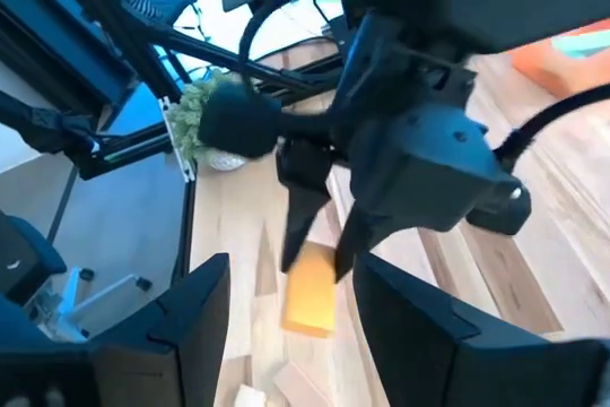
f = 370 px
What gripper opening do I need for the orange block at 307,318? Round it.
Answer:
approximately 0.03 m
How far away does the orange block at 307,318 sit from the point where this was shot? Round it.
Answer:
approximately 0.21 m
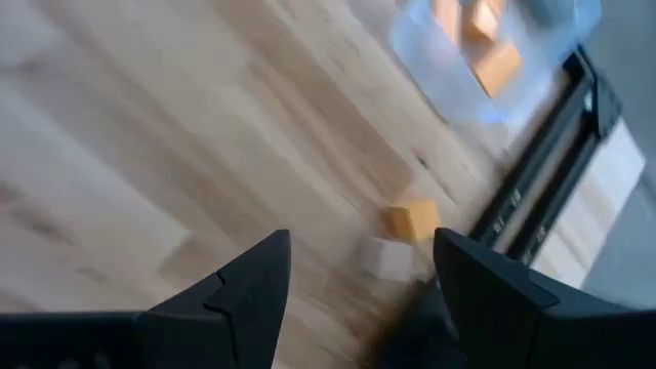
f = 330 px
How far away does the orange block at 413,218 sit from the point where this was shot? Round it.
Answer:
approximately 0.28 m
